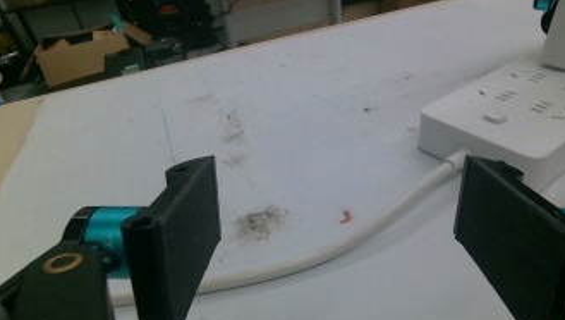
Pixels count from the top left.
Q: Can you tell me whether the strip located at column 534, row 109 or the spot at pixel column 196, row 303 is closer to the camera? Tell me briefly.
A: The spot at pixel column 196, row 303, it seems.
Q: What's the straight distance from the strip located at column 534, row 109 over to the spot at pixel column 495, row 9? Tell me briefly.
A: Straight line: 36.2 cm.
Q: The spot at pixel column 495, row 9 is less than 120 cm from camera, true?
A: Yes.
Q: Quick one: depth of the spot at pixel column 145, row 7? Tell me briefly.
A: The depth is 248.8 cm.
Q: Check whether the spot at pixel column 279, row 114 lies at a greater depth than the spot at pixel column 114, row 93.
A: No.
Q: depth of the spot at pixel column 354, row 123
Tell me briefly.
A: 31.5 cm.
